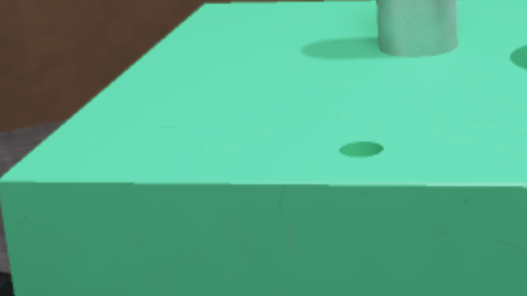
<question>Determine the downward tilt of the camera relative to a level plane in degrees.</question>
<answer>Roughly 20 deg.</answer>
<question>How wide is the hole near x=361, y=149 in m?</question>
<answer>Roughly 0.01 m.</answer>
